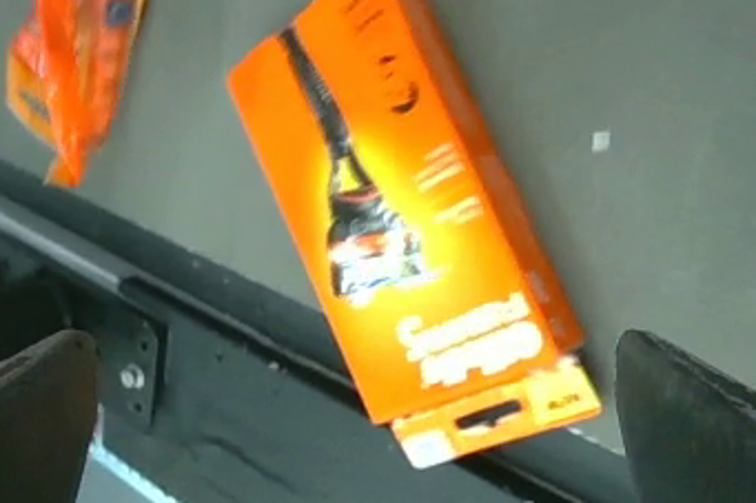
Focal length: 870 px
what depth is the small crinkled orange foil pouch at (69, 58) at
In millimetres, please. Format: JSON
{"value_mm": 320}
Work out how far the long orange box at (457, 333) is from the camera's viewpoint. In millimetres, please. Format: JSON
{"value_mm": 354}
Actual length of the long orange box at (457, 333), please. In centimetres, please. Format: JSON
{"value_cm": 20.0}
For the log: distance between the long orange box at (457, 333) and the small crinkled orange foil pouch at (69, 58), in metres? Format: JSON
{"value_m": 0.184}
